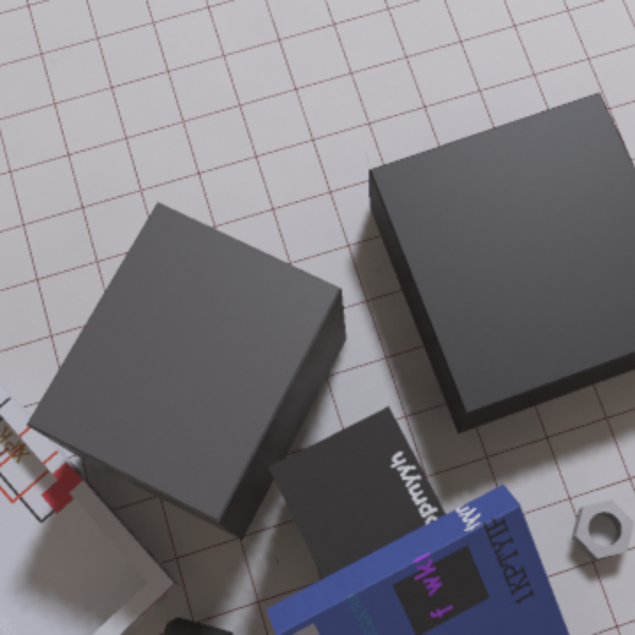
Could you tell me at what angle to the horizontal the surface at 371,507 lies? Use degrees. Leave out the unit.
0
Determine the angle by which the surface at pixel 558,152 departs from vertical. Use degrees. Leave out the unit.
90
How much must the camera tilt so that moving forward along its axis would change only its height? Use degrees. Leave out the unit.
16
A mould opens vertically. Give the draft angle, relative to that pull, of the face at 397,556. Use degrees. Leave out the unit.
42
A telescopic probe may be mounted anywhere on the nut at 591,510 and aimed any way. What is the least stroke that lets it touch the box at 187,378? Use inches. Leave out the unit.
4
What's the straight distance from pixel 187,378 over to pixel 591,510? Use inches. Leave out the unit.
6
